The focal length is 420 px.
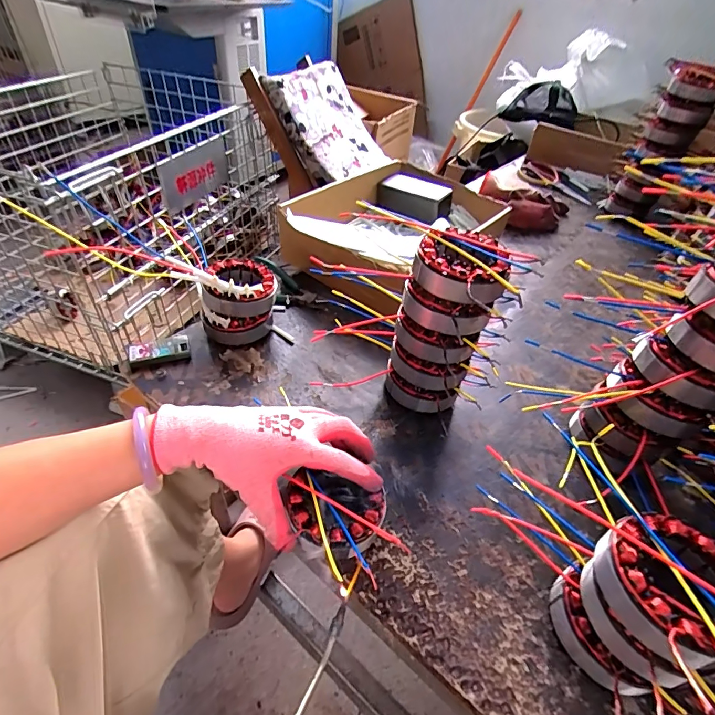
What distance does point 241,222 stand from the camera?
131.3cm

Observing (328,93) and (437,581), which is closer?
(437,581)

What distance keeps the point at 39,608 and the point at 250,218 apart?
118.8 cm

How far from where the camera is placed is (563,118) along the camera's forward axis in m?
1.081

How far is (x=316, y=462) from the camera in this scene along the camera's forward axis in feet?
1.141

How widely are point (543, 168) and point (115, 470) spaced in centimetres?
109.8

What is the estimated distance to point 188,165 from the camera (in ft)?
3.525

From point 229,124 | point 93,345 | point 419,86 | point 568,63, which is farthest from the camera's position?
point 419,86

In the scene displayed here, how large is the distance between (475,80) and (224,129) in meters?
1.212

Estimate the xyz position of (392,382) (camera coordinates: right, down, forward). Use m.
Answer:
(0.040, 0.029, 0.483)

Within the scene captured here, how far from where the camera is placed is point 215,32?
5.083ft

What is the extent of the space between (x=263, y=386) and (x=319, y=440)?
0.157 meters

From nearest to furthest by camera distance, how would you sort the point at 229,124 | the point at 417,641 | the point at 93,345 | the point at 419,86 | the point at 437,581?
the point at 417,641
the point at 437,581
the point at 93,345
the point at 229,124
the point at 419,86

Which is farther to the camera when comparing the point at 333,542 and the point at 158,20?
the point at 158,20

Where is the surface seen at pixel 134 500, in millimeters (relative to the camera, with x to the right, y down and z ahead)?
(-205, 131, 388)

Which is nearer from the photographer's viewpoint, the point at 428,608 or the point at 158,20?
the point at 428,608

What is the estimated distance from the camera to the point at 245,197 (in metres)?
1.357

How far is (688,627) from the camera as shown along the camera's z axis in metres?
0.248

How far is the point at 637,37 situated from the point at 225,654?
2168 millimetres

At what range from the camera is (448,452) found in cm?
45.2

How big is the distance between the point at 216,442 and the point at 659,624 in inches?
12.26

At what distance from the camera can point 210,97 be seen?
1277mm

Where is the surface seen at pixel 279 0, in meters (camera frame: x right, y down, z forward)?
(-0.273, -1.253, 1.482)
